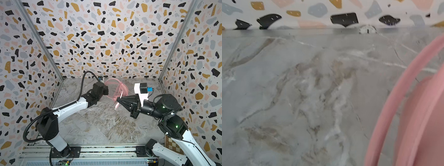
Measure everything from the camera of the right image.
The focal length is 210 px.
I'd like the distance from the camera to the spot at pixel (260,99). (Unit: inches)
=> 15.5 inches
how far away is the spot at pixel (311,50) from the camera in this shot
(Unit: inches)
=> 17.2 inches
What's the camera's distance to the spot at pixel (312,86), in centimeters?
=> 39.4 centimeters
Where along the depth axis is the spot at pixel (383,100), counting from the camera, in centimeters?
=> 36.1 centimeters
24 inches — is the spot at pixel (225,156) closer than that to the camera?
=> yes
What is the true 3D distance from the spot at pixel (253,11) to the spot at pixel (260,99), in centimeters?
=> 17.8 centimeters
